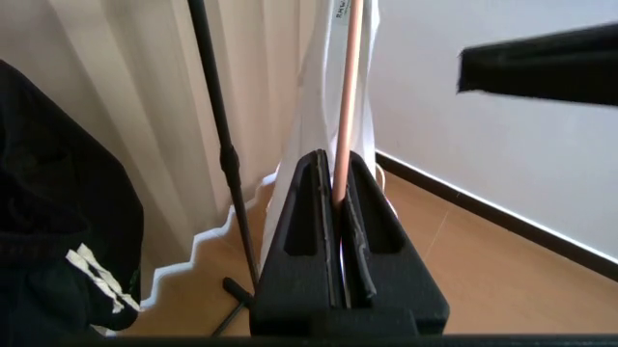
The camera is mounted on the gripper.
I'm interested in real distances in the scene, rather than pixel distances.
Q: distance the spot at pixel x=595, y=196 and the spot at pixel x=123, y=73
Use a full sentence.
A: distance from the spot at pixel x=595, y=196 to the spot at pixel x=123, y=73 is roughly 1.579 meters
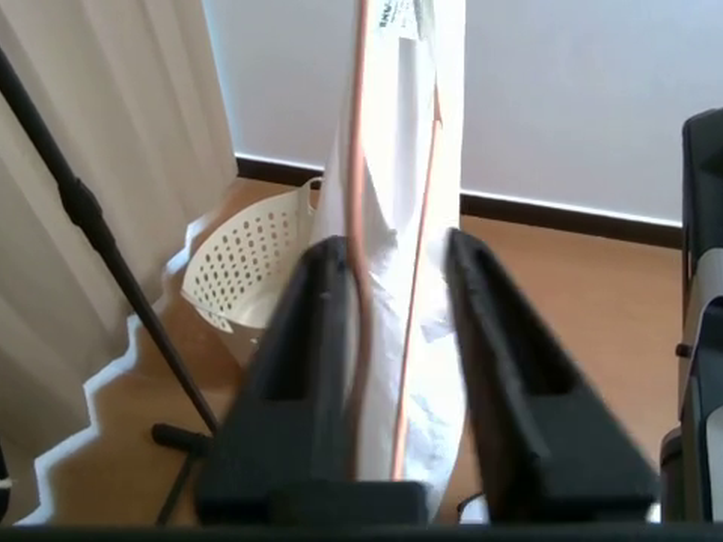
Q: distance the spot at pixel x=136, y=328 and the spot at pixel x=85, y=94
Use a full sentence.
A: distance from the spot at pixel x=136, y=328 to the spot at pixel x=85, y=94 is roughly 0.658 meters
